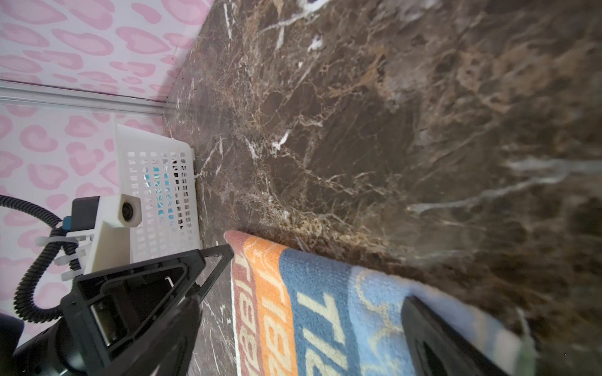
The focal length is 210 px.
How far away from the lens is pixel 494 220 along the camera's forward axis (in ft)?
0.251

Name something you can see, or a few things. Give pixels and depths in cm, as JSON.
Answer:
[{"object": "towel", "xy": [312, 309], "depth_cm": 14.6}]

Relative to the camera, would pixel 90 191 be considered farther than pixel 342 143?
Yes

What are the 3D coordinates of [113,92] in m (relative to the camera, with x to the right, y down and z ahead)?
(-0.472, -0.230, 0.534)

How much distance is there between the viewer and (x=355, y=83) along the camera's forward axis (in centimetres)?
11.5

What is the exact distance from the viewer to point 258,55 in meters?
0.186

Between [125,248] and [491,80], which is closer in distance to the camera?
[491,80]

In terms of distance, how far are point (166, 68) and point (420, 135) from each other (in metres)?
0.537

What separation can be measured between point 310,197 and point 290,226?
0.036 metres

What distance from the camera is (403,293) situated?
9.6cm

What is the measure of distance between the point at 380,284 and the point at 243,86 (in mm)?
203

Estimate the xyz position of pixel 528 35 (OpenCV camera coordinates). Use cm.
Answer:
(7.2, -4.5, 6.6)

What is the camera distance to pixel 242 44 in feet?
0.673

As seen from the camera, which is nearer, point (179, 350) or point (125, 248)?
point (179, 350)

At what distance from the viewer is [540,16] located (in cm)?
6.4

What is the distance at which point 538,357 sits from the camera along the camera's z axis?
0.234ft

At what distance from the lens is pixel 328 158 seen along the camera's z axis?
135 mm

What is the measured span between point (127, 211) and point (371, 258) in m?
0.242
